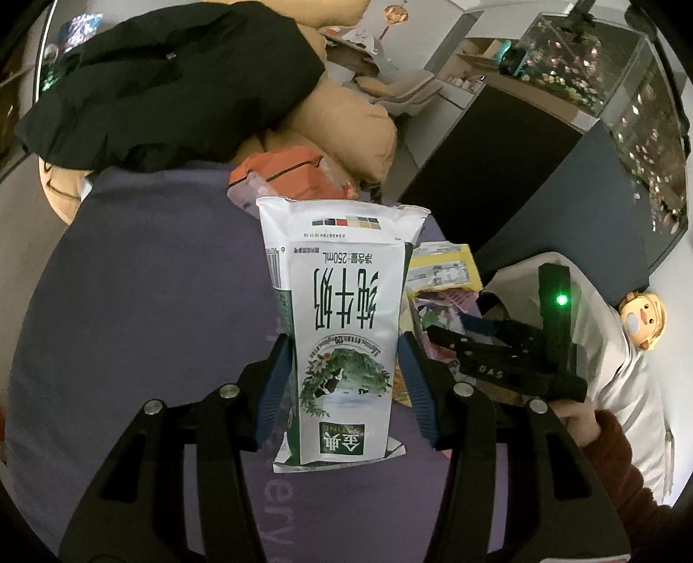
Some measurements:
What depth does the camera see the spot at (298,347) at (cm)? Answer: 11.9 centimetres
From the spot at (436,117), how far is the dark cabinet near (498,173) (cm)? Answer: 234.4 centimetres
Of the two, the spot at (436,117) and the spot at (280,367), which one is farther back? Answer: the spot at (436,117)
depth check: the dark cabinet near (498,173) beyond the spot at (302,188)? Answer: yep
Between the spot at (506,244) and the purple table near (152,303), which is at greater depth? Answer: the spot at (506,244)
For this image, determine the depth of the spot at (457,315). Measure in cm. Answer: 28.1 centimetres
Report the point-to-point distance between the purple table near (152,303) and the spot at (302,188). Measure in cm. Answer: 19.9 centimetres
